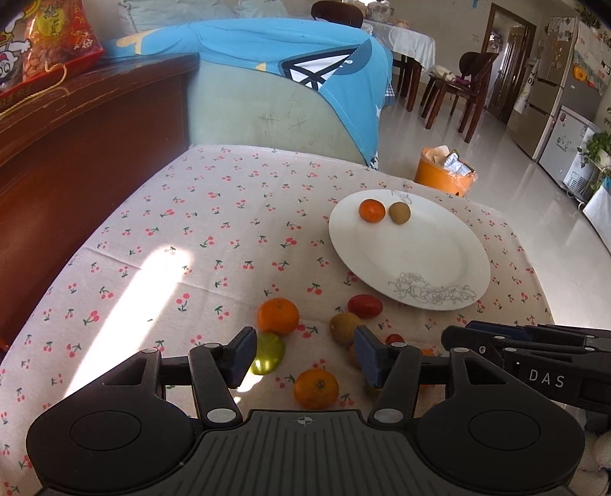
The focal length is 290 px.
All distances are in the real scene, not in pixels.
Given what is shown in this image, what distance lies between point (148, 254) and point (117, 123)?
179 mm

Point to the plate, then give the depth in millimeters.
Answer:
(439, 267), 305 millimeters

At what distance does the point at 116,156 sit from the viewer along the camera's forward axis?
0.286m

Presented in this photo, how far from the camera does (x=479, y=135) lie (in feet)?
7.154

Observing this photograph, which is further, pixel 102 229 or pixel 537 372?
pixel 102 229

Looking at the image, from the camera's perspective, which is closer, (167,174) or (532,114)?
(167,174)

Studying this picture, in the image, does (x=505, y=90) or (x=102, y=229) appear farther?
(x=505, y=90)

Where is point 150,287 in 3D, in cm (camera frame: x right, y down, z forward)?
(-14.7, 2.1, 23.9)

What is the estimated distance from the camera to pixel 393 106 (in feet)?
7.109

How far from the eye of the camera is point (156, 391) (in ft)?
0.218

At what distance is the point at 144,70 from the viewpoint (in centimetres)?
25.6

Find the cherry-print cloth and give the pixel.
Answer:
[191, 229]

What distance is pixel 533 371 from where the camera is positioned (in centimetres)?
10.0

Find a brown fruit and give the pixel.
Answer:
[399, 213]

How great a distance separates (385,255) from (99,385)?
29.1 cm

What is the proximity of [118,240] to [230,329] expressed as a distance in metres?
0.174

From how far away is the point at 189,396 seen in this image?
0.181 meters

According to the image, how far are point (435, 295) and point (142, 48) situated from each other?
603 millimetres

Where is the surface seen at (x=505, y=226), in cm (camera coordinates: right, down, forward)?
(33.7, -6.5, 40.3)

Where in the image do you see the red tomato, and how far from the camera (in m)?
(365,306), 0.244 m

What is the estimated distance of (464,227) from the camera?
35.1cm
